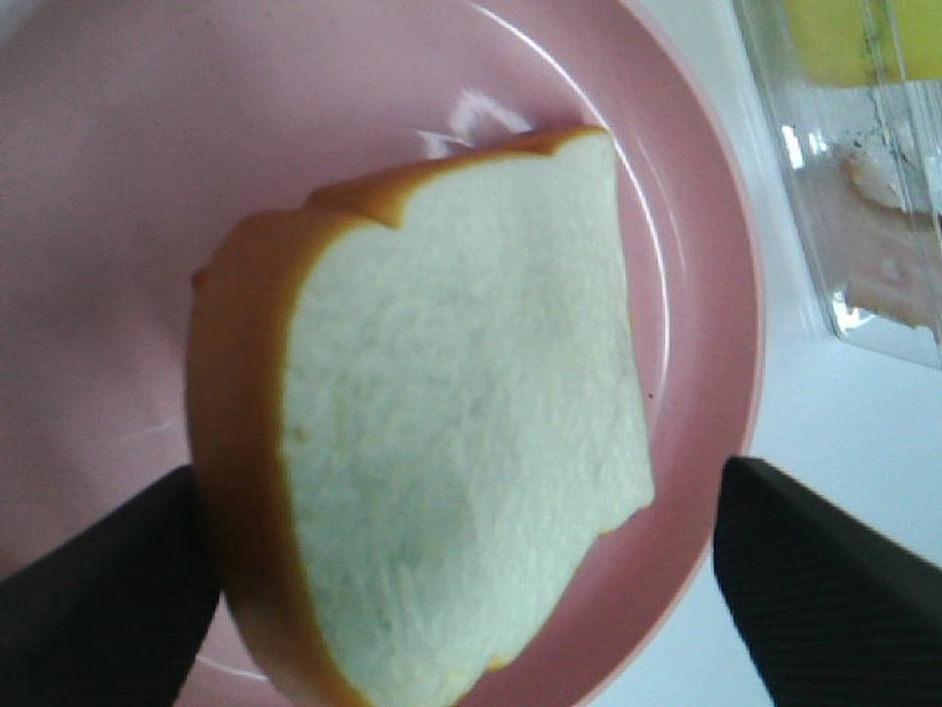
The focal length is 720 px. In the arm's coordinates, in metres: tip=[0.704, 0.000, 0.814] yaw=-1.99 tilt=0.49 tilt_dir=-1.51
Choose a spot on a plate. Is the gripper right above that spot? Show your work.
Plate: pixel (158, 121)
Spot straight below the gripper: (335, 402)
Offset right in the image ≈ -0.040 m
Offset up in the image ≈ 0.068 m
Image right, in the arm's axes = (cos(yaw), sin(yaw)) = (cos(-1.99), sin(-1.99)) = (-0.407, -0.913)
Image up, in the arm's axes = (-sin(yaw), cos(yaw)) = (0.913, -0.407)
Move = offset right × image right + offset up × image up = -0.040 × (-0.407, -0.913) + 0.068 × (0.913, -0.407) = (0.078, 0.009) m
Target = tip + move = (0.704, 0.000) + (0.078, 0.009) = (0.782, 0.009) m
Length of the move = √(0.078² + 0.009²) = 0.079 m
Lined up (within 0.02 m)? 0.079 ≥ 0.02, so no
